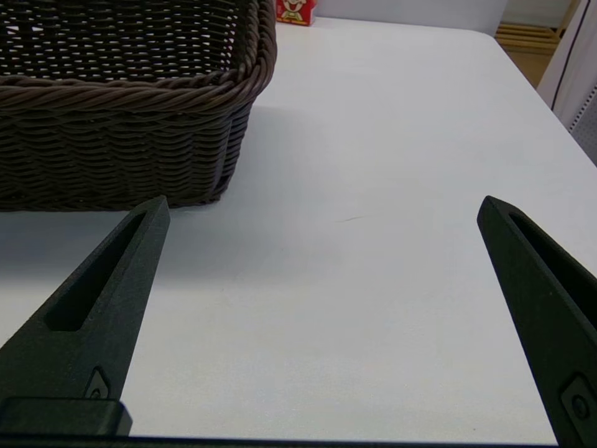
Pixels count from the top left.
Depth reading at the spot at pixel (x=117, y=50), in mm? 384 millimeters.
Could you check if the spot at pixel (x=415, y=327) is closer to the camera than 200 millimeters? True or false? False.
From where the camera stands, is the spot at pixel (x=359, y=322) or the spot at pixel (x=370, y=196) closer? The spot at pixel (x=359, y=322).
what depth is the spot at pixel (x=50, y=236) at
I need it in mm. 289 millimeters.
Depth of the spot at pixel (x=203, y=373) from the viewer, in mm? 235 millimeters.
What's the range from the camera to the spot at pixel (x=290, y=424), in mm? 220 millimeters.
